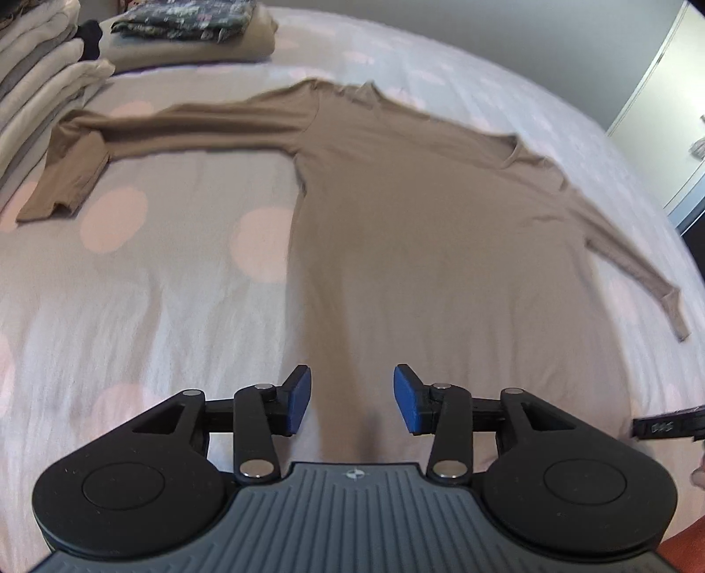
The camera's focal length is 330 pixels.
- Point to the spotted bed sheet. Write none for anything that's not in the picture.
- (131, 308)
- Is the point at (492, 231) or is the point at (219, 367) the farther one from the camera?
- The point at (492, 231).
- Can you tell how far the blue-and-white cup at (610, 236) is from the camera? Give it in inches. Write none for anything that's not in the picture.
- none
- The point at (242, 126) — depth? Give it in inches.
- Approximately 11.9 inches.
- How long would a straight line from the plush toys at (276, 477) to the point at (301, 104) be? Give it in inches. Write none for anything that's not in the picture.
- none
